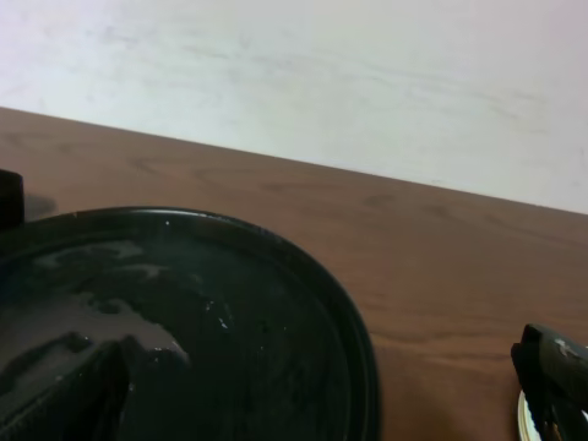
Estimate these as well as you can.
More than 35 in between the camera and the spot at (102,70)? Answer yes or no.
no
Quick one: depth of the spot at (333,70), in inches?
roughly 21.5 in
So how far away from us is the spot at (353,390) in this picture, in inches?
roughly 10.6 in
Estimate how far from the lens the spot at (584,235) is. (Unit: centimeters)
roughly 50.6 cm
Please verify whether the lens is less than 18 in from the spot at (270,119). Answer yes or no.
no
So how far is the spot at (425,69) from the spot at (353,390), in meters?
roughly 0.428 m
